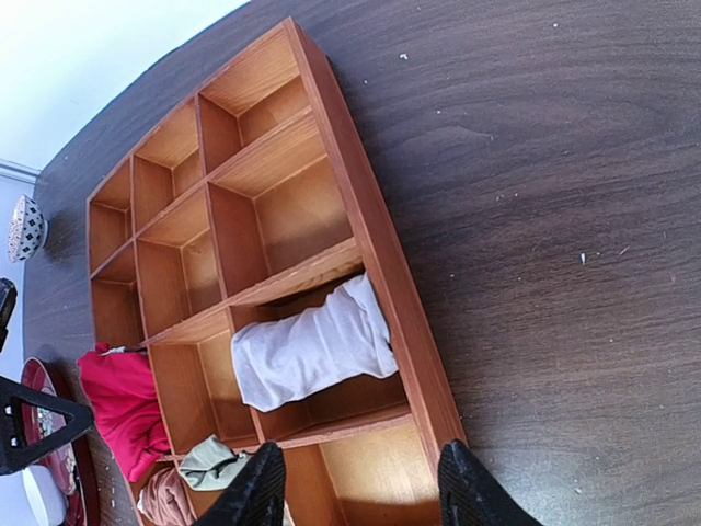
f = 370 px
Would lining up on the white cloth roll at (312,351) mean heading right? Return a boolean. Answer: False
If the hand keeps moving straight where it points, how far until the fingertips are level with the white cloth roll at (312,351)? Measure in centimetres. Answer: About 7.7 cm
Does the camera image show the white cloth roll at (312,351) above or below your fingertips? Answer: Above
